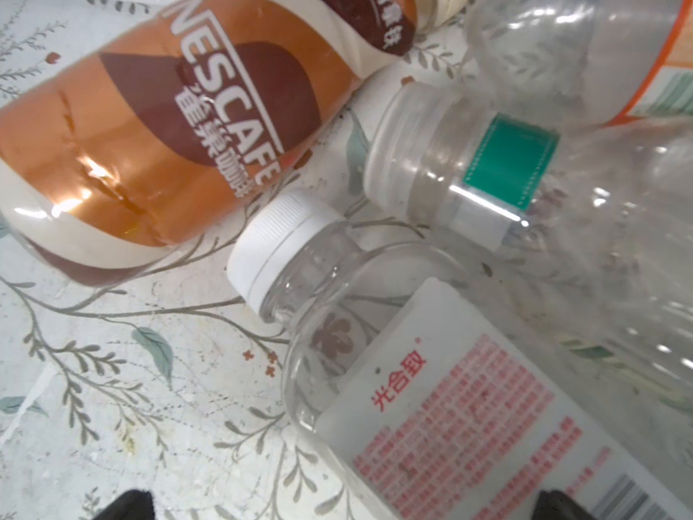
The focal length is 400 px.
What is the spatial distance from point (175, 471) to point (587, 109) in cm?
18.4

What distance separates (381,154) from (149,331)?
114 millimetres

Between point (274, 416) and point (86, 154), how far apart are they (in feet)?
0.333

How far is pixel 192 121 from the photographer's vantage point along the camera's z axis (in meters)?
0.112

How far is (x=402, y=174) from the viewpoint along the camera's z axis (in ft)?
0.404

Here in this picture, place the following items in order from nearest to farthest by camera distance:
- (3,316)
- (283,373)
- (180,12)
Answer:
(180,12) → (283,373) → (3,316)

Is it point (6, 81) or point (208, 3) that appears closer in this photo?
point (208, 3)

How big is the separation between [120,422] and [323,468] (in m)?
0.084

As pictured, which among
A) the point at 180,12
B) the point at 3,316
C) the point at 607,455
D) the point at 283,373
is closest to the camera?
the point at 607,455

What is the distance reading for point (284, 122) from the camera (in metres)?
0.124

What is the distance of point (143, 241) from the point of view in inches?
4.78

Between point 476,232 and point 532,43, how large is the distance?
0.171 ft

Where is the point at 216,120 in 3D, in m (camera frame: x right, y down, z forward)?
(-0.037, -0.036, 0.115)

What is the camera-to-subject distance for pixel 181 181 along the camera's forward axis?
0.117 metres

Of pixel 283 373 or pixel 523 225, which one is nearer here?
pixel 523 225

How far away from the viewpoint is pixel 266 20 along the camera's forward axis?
11.7cm

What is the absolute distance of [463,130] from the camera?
0.381 feet

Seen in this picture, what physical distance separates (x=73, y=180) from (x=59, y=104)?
2.0cm

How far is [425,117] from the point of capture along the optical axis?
0.119 metres

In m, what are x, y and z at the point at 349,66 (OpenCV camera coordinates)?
(0.001, -0.058, 0.133)

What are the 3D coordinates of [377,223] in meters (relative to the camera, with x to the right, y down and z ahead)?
(0.012, -0.013, 0.156)

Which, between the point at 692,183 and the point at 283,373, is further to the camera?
the point at 283,373

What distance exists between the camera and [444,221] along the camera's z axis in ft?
0.398
